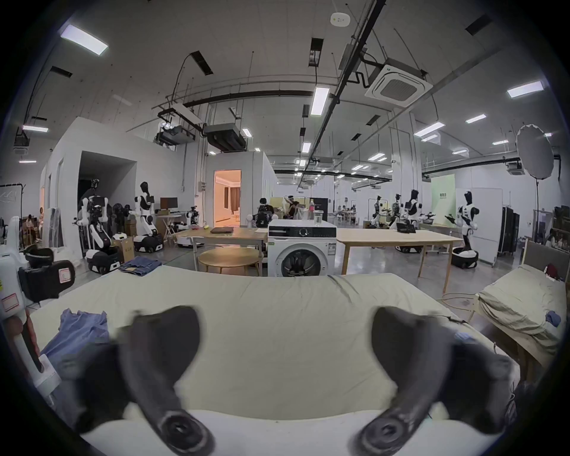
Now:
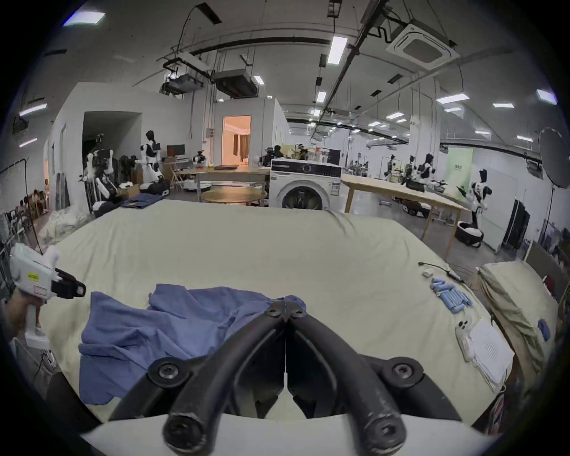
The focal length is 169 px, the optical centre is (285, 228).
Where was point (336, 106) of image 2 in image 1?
[320, 154]
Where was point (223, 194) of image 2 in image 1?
[220, 256]
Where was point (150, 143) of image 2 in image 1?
[144, 195]
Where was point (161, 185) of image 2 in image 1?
[154, 239]
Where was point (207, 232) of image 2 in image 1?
[216, 313]
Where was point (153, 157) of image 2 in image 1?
[147, 210]
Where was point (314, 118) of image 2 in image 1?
[300, 167]
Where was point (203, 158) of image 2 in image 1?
[196, 213]
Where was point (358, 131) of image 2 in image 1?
[342, 176]
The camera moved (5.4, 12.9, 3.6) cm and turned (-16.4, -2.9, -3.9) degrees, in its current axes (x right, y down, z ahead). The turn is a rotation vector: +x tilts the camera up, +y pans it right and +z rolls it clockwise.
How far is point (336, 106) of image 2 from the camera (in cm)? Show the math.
In image 1: (320, 154)
Lens distortion: too large to triangulate
Depth ≈ 608.7 cm
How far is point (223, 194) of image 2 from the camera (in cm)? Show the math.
In image 1: (220, 256)
Lens distortion: small
Corrected for the turn = (220, 256) rotated by (16.4, 2.9, 3.9) degrees = (230, 203)
Shift in y = 203 - 194 = 9 px, too small to triangulate
Depth ≈ 185.5 cm
